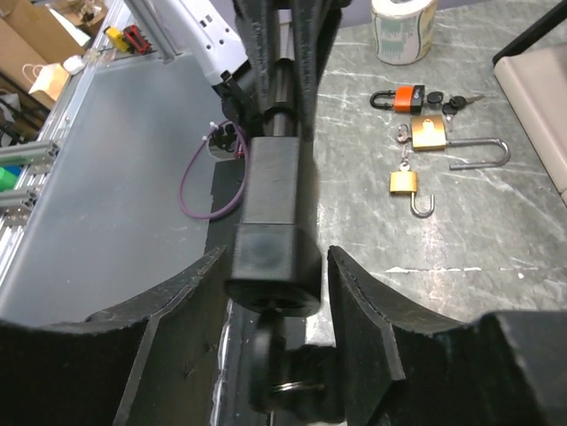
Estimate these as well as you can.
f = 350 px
<question>Camera-to-point (212, 153) range?
A) 0.610 metres B) 0.058 metres C) 0.127 metres D) 0.278 metres</question>
<answer>A</answer>
<question>quick q: point (370, 317) under 0.2 metres from the cam?
A) No B) Yes</question>
<answer>B</answer>
<question>What depth does the camera see point (226, 121) at?
A) 0.637 metres B) 2.223 metres C) 1.190 metres D) 4.154 metres</question>
<answer>A</answer>
<question>Can you tell me which is farther away, point (78, 31) or point (458, 144)?
A) point (78, 31) B) point (458, 144)</question>
<answer>A</answer>
<question>distance from camera to point (539, 191)?
A) 0.943 metres B) 0.445 metres</question>
<answer>B</answer>
<question>Estimate the true distance between point (548, 50) and point (539, 191).
A) 0.116 metres B) 0.058 metres C) 0.029 metres D) 0.231 metres</question>
<answer>D</answer>
